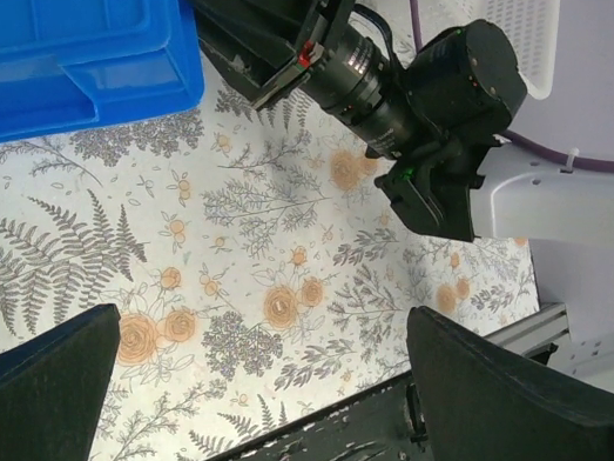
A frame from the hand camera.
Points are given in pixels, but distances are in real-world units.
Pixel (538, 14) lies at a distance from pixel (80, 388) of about 77 cm.
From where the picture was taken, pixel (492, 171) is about 38 cm away.
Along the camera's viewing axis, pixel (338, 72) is 35 cm out.
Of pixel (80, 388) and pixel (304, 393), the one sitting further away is pixel (304, 393).
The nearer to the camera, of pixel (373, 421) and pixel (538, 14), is pixel (373, 421).
